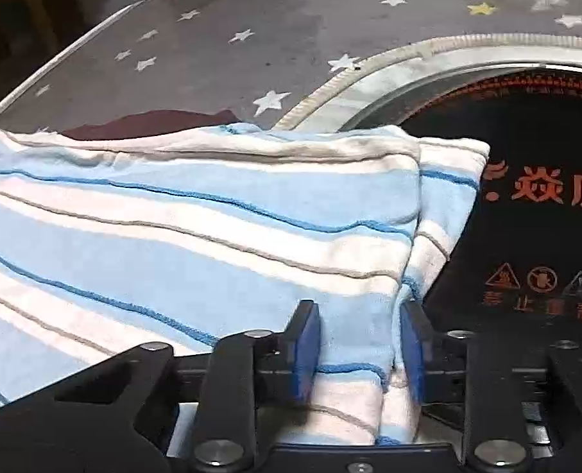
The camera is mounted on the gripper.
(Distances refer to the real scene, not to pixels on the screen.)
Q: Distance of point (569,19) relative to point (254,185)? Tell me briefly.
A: Estimated: 28.7 centimeters.
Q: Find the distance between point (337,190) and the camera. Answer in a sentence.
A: The camera is 19.1 centimeters from point (337,190).
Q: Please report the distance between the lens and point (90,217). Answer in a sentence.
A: The camera is 21.8 centimeters from point (90,217).
